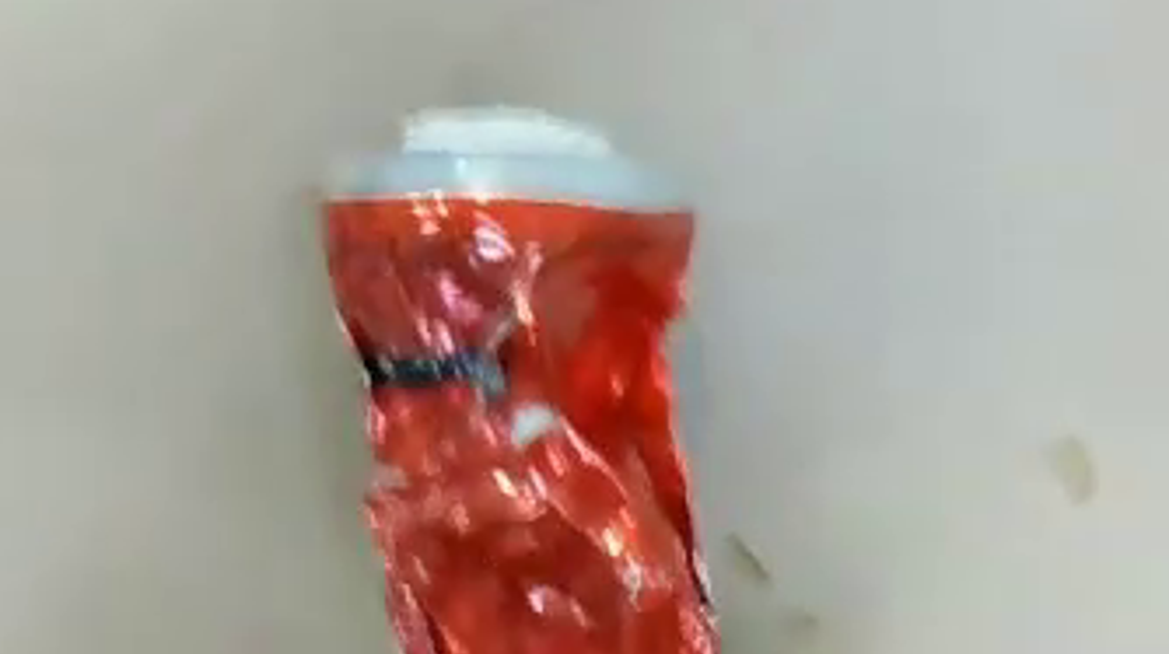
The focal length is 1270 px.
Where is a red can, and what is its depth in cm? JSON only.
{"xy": [533, 589], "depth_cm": 17.1}
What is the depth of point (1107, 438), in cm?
20.4
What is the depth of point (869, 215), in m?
0.198
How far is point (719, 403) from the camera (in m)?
0.204
